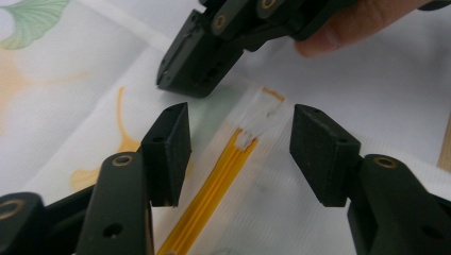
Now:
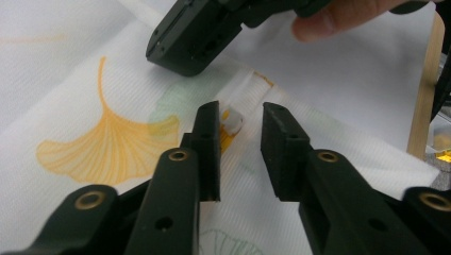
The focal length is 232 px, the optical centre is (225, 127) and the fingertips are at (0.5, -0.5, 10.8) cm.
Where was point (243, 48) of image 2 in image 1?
[252, 63]
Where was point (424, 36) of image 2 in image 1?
out of view
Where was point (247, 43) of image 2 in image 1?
[256, 59]
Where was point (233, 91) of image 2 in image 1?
[243, 110]
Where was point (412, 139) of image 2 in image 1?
[443, 153]
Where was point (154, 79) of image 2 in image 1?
[167, 103]
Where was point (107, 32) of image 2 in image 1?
[124, 63]
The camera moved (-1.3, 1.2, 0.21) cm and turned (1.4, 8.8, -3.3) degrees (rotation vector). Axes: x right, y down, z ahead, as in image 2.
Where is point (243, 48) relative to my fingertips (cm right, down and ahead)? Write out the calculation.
Match in image 1: (252, 63)
Lens distortion: small
Corrected for the turn = (252, 63) rotated by (-1.4, -8.8, 3.3) degrees = (220, 70)
Shift in x = 220 - 243 = -23 px
Pixels from centre = 220 - 225 = -5 px
Depth = (focal length * move right - pixels from centre * move ahead) / shift = (232 * (-1.3) - (-5) * 0.21) / (-23) = (-301.6 - (-1.05)) / (-23) = -300.55 / (-23) = 13.1 cm
Right of the camera = (x - centre x) * depth / focal length = (243 - 225) * 13.1 / 232 = 1.0 cm
Down from the camera = (y - centre y) * depth / focal length = (48 - 127) * 13.1 / 232 = -4.5 cm
Offset = (right, down, depth) - fingertips = (1.0, -4.5, 13.1) - (0.5, -0.5, 10.8) = (0.5, -4.0, 2.3) cm
Between the fingers? no
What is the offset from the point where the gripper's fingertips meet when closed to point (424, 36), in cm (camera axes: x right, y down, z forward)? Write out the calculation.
Match in image 1: out of view, so can't triangulate
Depth by eye ~ 18.7 cm
Right of the camera ~ 16.2 cm
Down from the camera ~ -7.4 cm
Offset = (right, down, depth) - fingertips = (16.2, -7.4, 18.7) - (0.5, -0.5, 10.8) = (15.7, -6.9, 7.9) cm
Between the fingers? no
